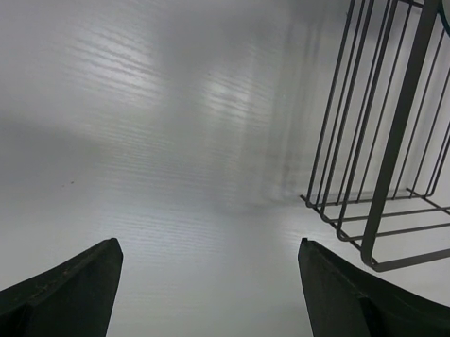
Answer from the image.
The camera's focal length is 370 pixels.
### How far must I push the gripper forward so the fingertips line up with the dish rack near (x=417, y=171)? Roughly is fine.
24 cm.

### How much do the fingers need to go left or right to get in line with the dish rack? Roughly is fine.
From here, 25 cm right.

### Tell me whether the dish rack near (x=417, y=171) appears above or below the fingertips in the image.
In the image, the dish rack near (x=417, y=171) is above the fingertips.

